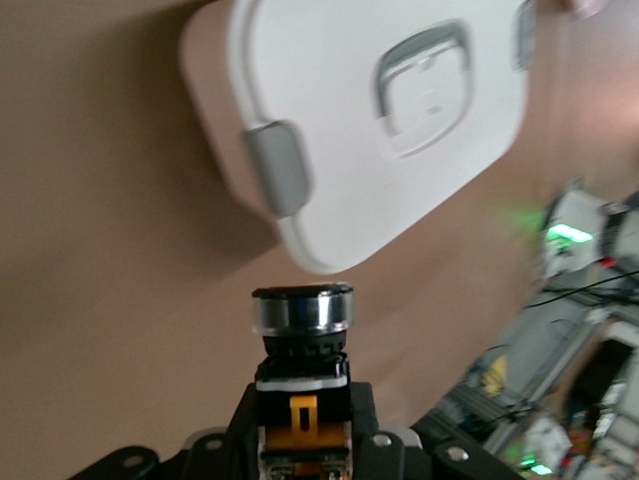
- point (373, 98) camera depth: 33.2 cm.
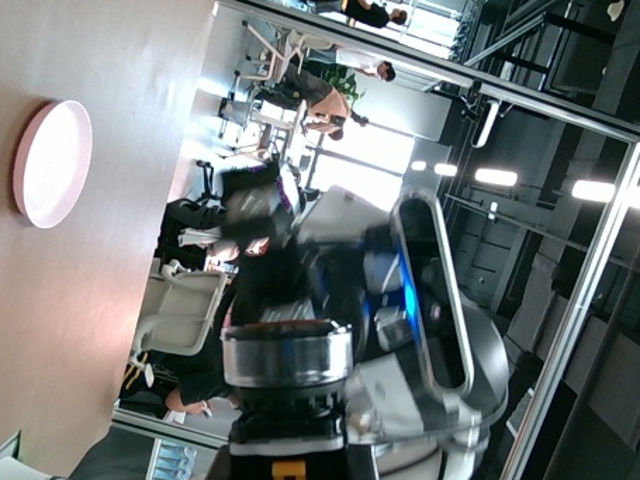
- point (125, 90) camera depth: 102.6 cm.
